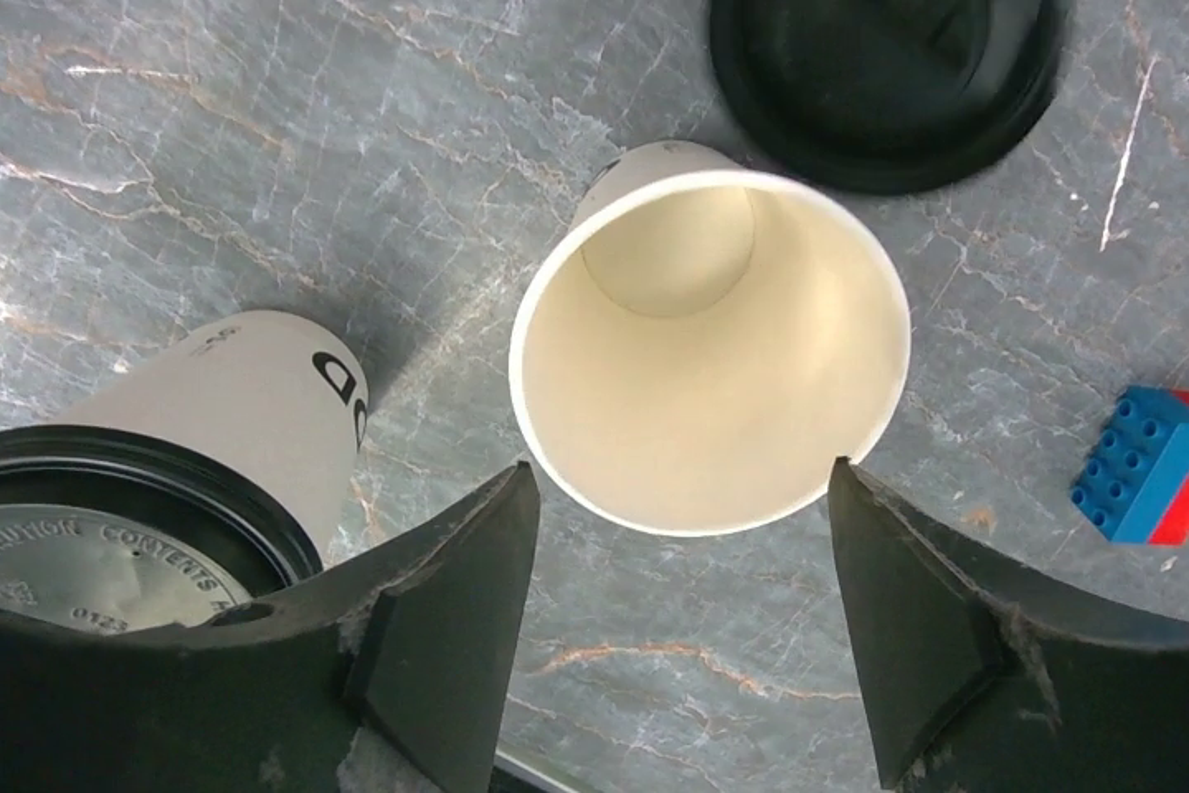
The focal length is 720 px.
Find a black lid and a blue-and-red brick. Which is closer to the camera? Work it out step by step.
Black lid: pixel (885, 91), depth ~ 23.7 cm
Blue-and-red brick: pixel (1173, 445), depth ~ 29.3 cm
Depths: 23.7 < 29.3
Closer: black lid
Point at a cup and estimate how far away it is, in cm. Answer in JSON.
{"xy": [710, 342], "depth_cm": 23.7}
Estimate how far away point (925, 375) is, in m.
0.298
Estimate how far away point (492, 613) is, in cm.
11.4
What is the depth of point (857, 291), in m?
0.166
